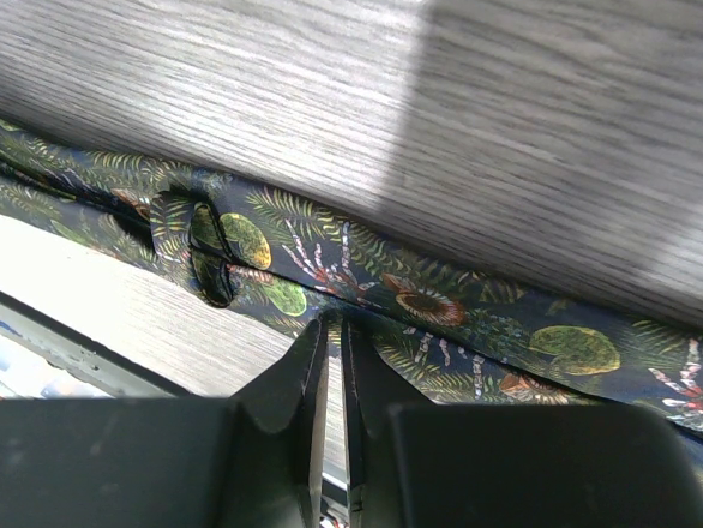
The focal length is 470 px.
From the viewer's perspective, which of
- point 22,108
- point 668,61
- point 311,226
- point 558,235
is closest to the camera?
point 668,61

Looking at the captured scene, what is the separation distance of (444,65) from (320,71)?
24 millimetres

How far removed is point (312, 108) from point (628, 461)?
84mm

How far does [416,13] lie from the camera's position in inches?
2.96

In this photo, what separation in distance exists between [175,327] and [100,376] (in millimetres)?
229

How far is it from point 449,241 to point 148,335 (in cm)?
21.2

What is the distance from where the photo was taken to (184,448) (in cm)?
3.4

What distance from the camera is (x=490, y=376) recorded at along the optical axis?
12.7cm

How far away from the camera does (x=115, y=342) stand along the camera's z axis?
1.011 ft

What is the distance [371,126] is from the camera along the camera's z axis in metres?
0.094

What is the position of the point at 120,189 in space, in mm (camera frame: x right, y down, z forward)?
(-70, -23, 141)

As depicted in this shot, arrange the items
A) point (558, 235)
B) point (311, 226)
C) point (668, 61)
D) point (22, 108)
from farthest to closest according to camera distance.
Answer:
point (22, 108) → point (311, 226) → point (558, 235) → point (668, 61)

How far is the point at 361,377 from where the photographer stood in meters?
0.095

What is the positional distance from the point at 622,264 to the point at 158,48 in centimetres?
10.8

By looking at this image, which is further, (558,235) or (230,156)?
(230,156)

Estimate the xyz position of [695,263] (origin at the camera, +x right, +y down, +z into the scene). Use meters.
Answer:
(0.062, 0.000, 0.085)

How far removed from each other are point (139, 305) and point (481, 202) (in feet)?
0.633

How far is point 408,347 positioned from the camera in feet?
0.439

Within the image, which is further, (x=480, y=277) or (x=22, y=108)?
(x=22, y=108)

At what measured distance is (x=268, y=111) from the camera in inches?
4.06

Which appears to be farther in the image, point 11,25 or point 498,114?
point 11,25

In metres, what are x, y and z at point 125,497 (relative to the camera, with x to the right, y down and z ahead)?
(-0.015, 0.015, 0.030)

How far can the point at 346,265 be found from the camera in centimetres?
12.2
